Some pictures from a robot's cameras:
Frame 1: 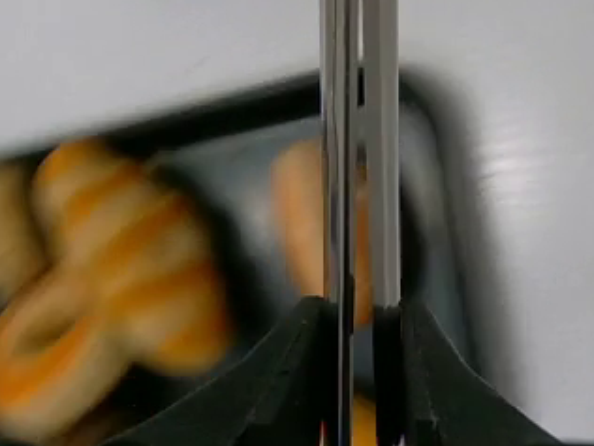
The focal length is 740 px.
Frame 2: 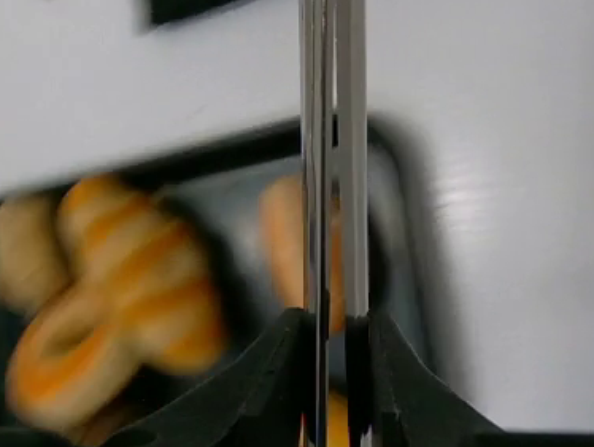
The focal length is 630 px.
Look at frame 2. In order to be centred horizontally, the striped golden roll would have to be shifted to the right.
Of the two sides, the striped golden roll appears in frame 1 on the left.
